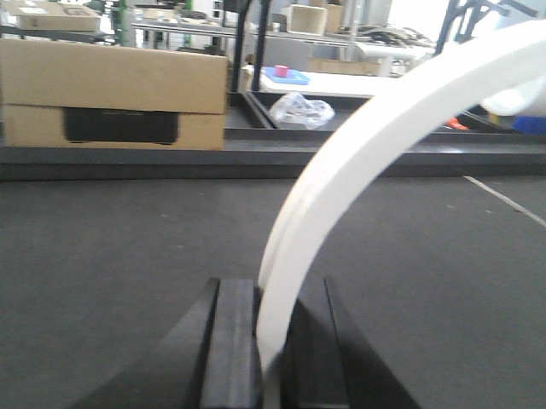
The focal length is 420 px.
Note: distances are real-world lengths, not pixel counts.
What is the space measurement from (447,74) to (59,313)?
632mm

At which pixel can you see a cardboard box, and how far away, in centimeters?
(112, 95), 89.1 centimeters

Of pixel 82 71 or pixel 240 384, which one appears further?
pixel 82 71

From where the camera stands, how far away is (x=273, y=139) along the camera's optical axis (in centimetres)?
130.7

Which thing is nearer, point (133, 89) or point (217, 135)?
point (133, 89)

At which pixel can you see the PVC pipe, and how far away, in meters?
[367,145], 0.089 meters

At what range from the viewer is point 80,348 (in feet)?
1.781

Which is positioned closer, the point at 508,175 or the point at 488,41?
the point at 488,41

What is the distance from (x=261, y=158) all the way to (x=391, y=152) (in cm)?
92.9

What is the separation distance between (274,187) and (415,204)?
348 millimetres

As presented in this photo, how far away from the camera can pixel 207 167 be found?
996mm

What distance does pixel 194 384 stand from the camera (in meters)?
0.074

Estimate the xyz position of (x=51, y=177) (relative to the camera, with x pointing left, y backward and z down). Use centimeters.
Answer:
(45.1, -90.6, -1.6)

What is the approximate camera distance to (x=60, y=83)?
2.808 ft

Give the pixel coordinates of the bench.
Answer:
(129, 256)

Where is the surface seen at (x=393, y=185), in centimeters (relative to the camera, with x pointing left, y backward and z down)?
(-34.0, -112.6, 0.0)

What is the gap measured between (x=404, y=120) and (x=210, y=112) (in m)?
0.905

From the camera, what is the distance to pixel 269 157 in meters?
1.023

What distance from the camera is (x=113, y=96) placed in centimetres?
89.2

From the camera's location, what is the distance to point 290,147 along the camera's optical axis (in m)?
1.283
